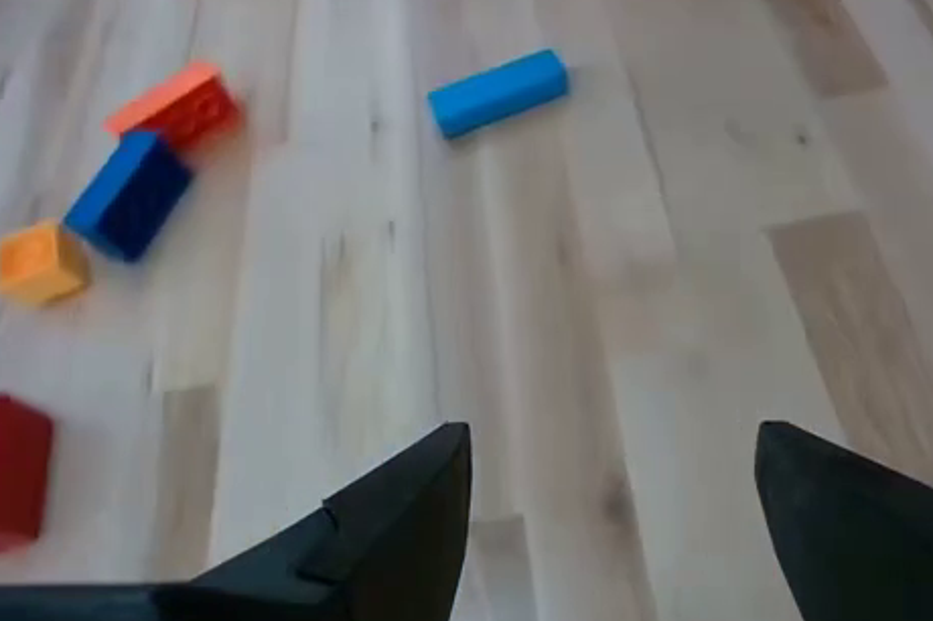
A sideways reach starts at the small orange block at column 43, row 272 and ends at the blue bar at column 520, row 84. Which image direction is that, left or right? right
If the camera image is displayed rotated a half-turn, which side, right or left, would the small orange block at column 43, row 272 be on relative to the blue bar? right
Rotate this image 180 degrees: would the blue bar then appear higher than the small orange block at column 43, row 272? no
